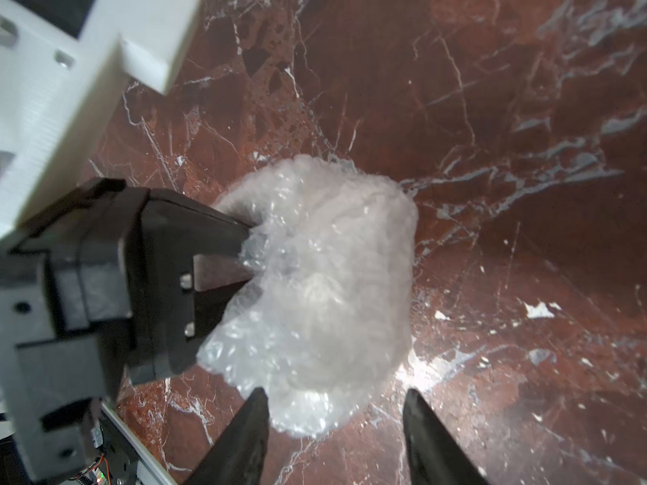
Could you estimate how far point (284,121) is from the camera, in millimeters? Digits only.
225
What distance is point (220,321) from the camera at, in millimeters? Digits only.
130
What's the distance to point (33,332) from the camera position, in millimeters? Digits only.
67
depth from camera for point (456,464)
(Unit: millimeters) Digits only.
61
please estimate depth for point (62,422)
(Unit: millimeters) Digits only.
78
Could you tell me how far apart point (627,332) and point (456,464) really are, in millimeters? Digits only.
133
